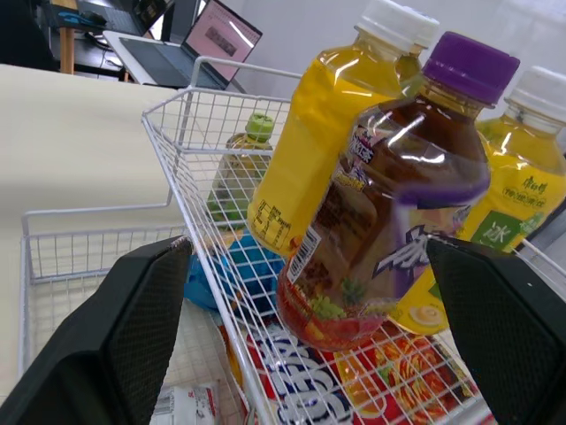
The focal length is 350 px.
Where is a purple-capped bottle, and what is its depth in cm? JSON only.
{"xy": [409, 177], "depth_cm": 12.5}
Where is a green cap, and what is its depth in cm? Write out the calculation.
Pixel: (260, 124)
Edge pixels: (247, 122), (271, 131)
Size in pixels = sqrt((271 - 247)^2 + (131 - 122)^2) = 26 px
Physical size ≈ 2.7 cm
Distance from the camera = focal length * physical size / size in pixels = 350 * 2.7 / 26 = 36.3 cm
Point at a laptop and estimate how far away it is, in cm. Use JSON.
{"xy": [218, 34], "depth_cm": 115.3}
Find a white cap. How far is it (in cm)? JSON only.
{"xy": [539, 90], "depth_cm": 15.2}
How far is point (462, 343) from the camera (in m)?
0.085
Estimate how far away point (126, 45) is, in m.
1.096
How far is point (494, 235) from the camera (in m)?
0.171
